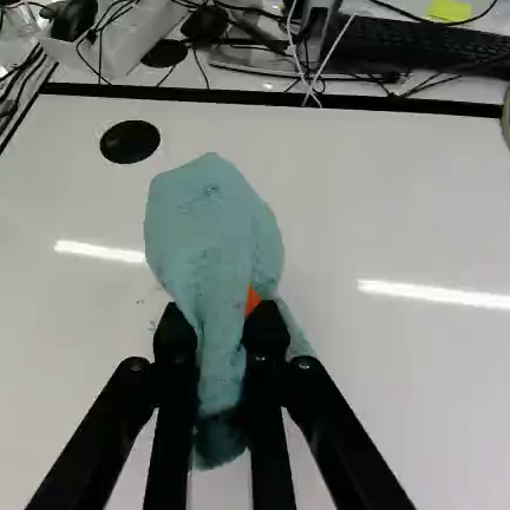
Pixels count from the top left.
Edge to edge, how wide is the round black grommet @ (x=130, y=143)? Write numbers in words. -> Eighty-seven millimetres
Depth check: which is nearer the camera, the round black grommet @ (x=130, y=143) or the green towel @ (x=213, y=228)? -> The green towel
